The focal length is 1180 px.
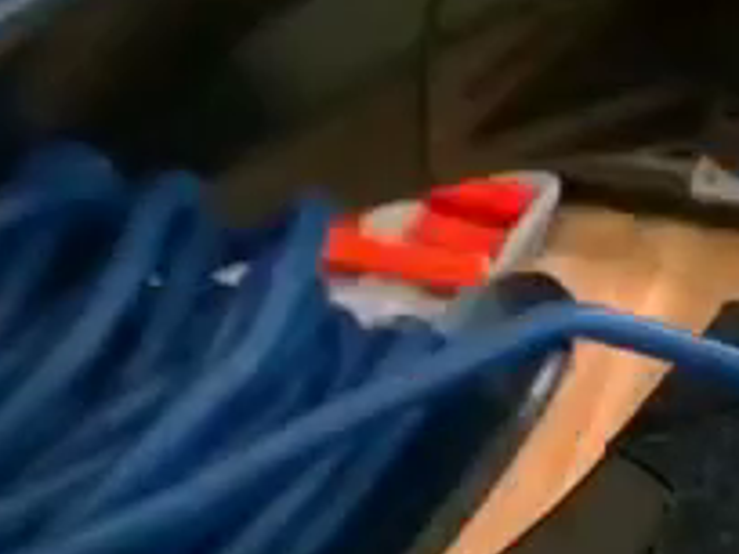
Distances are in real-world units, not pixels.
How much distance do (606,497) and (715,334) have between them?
3.0 centimetres

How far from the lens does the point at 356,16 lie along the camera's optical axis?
0.101 m

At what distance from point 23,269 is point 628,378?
425mm

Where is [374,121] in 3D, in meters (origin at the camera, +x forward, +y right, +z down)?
(0.105, 0.001, -0.014)

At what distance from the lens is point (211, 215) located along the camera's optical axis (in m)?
0.106

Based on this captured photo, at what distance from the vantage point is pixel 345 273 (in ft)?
1.829

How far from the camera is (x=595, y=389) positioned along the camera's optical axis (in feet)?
1.626

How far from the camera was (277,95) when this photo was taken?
0.102 m

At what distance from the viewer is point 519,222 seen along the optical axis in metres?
0.559

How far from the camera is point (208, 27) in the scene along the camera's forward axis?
4.02 inches

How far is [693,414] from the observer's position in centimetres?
7.8

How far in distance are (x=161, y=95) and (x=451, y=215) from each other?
48.6 centimetres

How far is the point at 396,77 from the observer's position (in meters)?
0.101

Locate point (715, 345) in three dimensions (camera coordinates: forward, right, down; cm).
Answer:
(8.7, 2.6, 0.5)

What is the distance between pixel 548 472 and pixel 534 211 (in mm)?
147

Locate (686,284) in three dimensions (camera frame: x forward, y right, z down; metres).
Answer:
(0.538, 0.148, 0.005)
